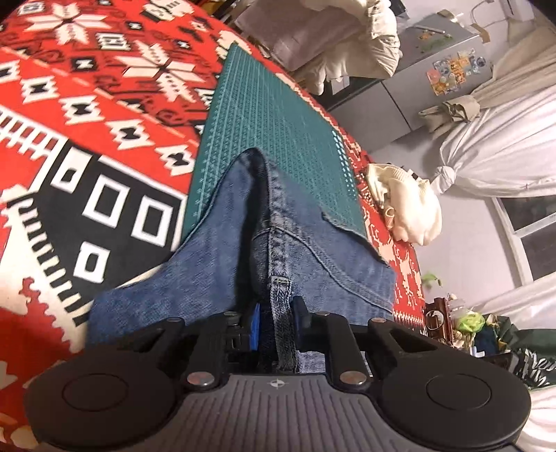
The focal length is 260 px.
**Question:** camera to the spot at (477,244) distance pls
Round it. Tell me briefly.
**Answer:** Its depth is about 115cm.

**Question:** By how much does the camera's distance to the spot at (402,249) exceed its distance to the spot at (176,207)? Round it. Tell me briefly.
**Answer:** The spot at (402,249) is farther by 39cm.

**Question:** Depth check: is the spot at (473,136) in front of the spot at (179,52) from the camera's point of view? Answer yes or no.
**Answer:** No

